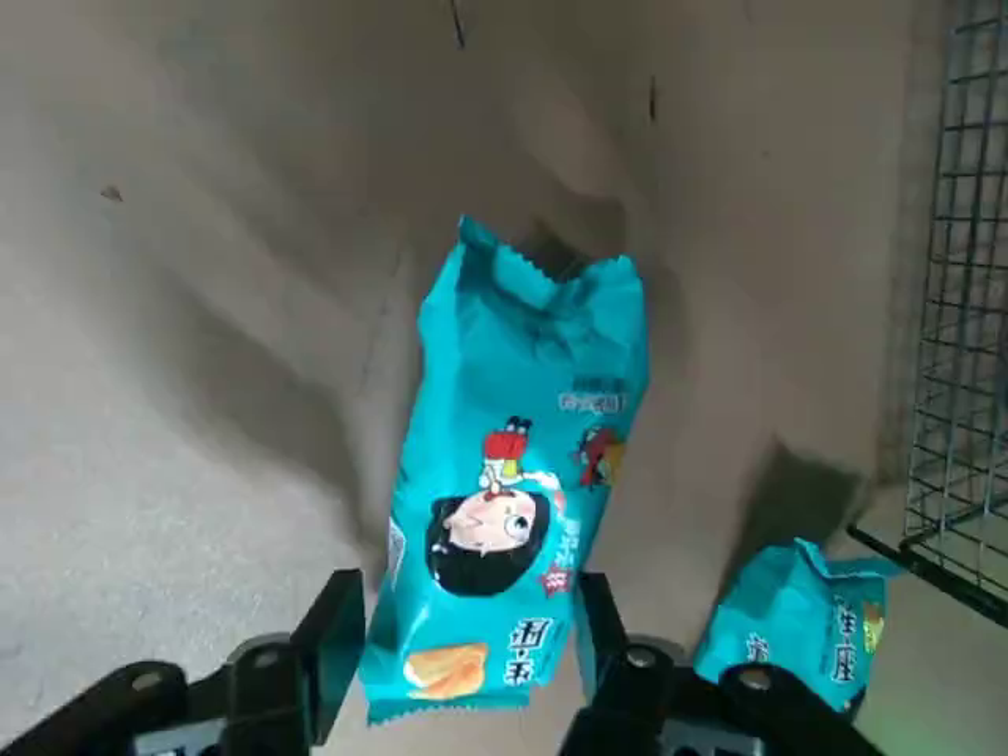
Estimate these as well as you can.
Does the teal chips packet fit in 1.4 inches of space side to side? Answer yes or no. no
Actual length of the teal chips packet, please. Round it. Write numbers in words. four inches
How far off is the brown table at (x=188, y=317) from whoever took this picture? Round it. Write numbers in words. five inches
